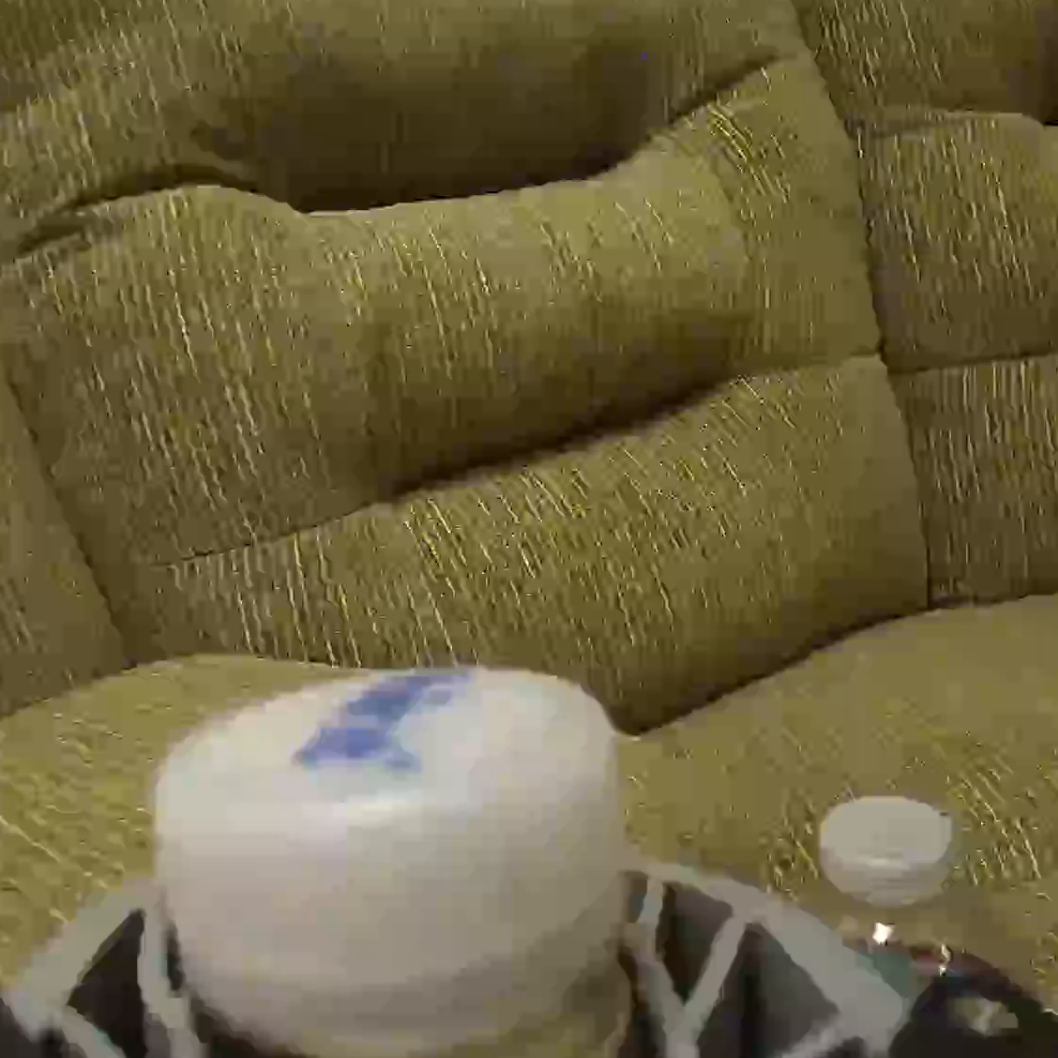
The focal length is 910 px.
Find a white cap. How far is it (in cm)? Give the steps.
Position in the image: (880, 848)
Opposite edges: (819, 852), (953, 852)
Apparent span = 953 - 819 = 134 px
Real span: about 2.6 cm
Depth = focal length * real span / apparent span = 910 * 2.6 / 134 = 17.7 cm
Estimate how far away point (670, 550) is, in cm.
62.8
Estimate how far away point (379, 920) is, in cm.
8.1
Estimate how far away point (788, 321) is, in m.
0.683
